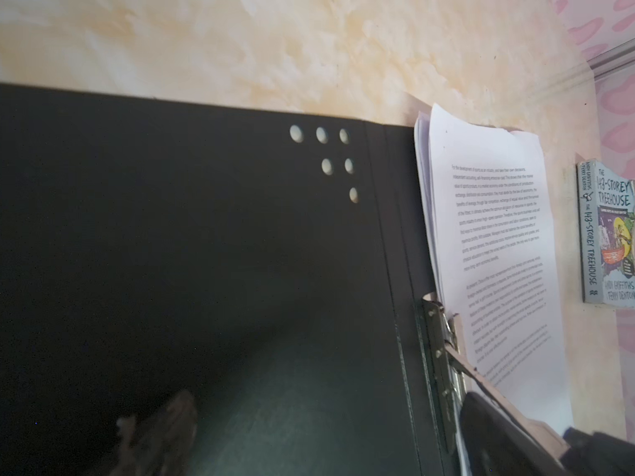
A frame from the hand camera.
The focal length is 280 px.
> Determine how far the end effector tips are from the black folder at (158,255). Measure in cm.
around 7.5 centimeters
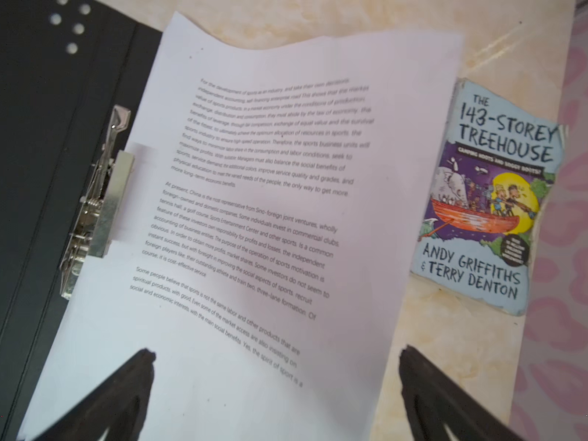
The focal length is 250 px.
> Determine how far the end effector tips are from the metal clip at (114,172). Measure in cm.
around 15.3 centimeters
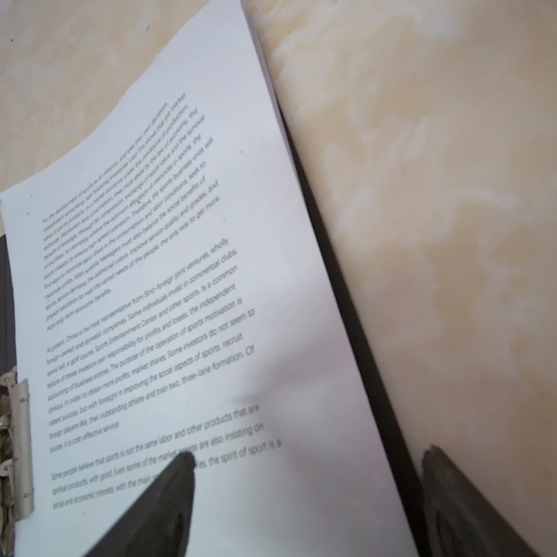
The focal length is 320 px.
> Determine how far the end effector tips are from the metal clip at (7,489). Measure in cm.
around 19.5 centimeters
